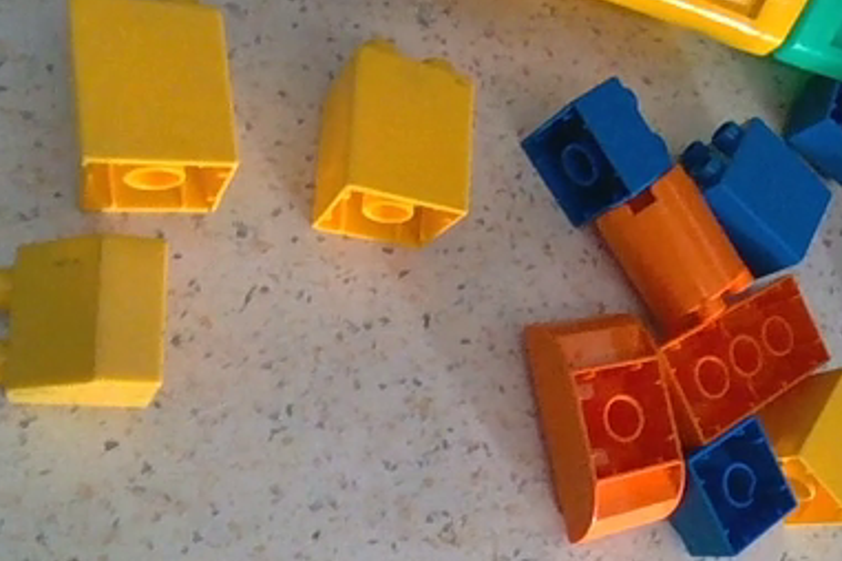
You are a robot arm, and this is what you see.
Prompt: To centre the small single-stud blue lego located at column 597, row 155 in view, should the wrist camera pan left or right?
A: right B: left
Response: A

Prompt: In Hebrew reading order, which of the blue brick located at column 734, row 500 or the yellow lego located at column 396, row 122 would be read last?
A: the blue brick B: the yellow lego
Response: B

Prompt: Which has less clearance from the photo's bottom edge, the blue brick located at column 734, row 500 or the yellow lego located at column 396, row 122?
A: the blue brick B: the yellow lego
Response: A

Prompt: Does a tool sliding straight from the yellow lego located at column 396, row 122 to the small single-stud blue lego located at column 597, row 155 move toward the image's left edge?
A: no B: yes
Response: A

